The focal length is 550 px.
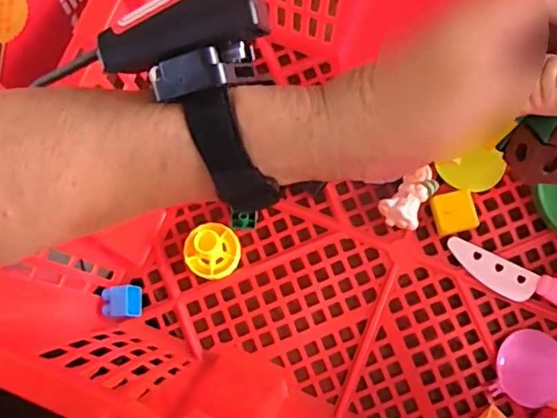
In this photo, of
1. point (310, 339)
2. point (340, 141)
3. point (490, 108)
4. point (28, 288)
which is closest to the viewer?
point (490, 108)

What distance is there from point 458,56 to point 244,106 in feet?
0.285

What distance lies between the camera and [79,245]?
0.403m

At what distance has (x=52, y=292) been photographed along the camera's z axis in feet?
1.151

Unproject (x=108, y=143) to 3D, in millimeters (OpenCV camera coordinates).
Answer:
(-73, -27, 235)

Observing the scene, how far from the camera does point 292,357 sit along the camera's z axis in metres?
0.426

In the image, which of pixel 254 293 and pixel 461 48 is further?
pixel 254 293

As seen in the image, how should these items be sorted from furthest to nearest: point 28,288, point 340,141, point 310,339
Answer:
point 310,339 > point 28,288 > point 340,141

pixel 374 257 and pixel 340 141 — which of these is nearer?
pixel 340 141

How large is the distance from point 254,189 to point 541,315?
0.303 metres

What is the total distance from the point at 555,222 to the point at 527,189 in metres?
0.034

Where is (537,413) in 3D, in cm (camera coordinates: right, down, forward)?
(19.7, 15.6, 41.1)

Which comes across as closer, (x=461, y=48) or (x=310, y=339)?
(x=461, y=48)

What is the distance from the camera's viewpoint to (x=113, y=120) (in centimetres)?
23.7

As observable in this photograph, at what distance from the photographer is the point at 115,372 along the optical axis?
1.032ft

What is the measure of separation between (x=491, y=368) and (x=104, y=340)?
11.43 inches

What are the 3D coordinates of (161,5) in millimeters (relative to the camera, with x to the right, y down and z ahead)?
(-48, -82, 227)

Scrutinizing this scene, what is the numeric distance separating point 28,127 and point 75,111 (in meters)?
0.020

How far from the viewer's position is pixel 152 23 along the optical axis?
228mm

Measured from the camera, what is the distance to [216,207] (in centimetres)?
45.5

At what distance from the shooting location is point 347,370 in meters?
0.423

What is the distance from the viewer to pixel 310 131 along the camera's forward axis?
0.229 meters

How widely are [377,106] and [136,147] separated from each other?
0.338 ft
